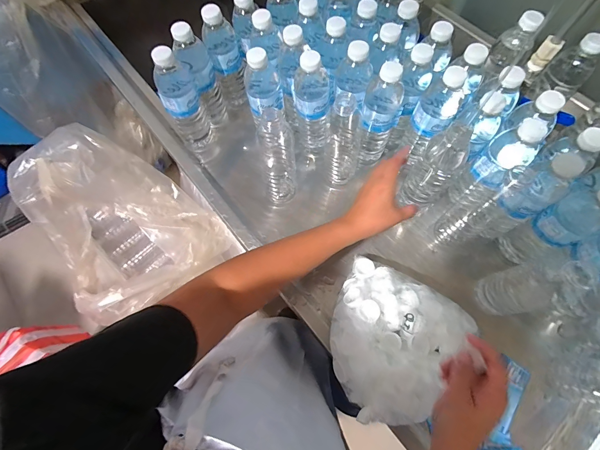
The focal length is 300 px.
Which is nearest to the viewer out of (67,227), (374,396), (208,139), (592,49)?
(374,396)

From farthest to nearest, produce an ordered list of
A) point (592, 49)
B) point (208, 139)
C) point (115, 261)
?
point (115, 261)
point (208, 139)
point (592, 49)

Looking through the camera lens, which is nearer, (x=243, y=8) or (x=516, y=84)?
(x=516, y=84)

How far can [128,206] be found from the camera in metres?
0.884

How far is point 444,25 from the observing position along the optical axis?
1.515ft

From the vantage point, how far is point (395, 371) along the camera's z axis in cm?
40.0

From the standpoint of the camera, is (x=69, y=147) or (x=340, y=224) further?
(x=69, y=147)

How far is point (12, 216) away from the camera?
1567mm

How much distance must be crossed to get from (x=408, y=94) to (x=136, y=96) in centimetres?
67.0

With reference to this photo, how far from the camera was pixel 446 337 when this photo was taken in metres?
0.437

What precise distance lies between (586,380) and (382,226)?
1.292ft

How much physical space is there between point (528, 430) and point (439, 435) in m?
0.234

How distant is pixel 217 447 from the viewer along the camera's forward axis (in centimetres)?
20.4

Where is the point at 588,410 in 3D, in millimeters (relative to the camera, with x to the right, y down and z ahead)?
(428, 276, 447)

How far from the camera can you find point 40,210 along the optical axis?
772 millimetres

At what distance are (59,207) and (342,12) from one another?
0.835 metres

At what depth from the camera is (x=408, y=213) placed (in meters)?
0.451

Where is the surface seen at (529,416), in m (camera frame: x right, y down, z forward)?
(0.337, 0.282, 0.444)

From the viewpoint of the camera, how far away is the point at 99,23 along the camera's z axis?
33.23 inches

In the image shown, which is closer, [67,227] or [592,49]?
[592,49]

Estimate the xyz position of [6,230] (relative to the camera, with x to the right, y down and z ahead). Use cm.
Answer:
(-154.6, 3.0, 158.7)

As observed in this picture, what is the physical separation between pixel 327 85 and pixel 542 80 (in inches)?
14.34

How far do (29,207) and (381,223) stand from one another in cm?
84.8
